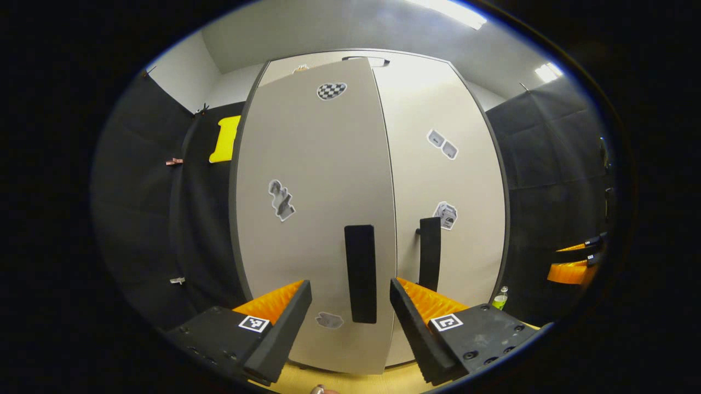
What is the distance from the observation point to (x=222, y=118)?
714mm

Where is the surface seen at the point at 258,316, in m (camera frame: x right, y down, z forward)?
(-0.052, 0.075, 0.068)

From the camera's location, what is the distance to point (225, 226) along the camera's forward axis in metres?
0.68

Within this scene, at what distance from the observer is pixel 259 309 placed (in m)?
0.08

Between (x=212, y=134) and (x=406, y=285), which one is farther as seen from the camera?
(x=212, y=134)

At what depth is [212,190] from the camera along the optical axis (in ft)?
2.23

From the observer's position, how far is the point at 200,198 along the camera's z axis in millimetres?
656

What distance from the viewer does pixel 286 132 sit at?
23.7cm

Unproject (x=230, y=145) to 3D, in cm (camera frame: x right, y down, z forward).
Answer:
(-63.2, -33.0, 71.8)

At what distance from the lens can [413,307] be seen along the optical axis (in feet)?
0.27

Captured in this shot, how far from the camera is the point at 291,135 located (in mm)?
235

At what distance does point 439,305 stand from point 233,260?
901 mm

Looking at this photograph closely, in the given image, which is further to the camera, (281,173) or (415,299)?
(281,173)

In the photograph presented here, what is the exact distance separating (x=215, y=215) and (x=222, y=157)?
34.1 centimetres

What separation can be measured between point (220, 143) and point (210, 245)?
2.006 ft

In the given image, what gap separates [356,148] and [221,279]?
3.159 feet

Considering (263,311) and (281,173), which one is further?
(281,173)

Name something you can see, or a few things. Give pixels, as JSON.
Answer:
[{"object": "cabinet", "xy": [372, 191]}, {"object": "green bottle", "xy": [500, 299]}]
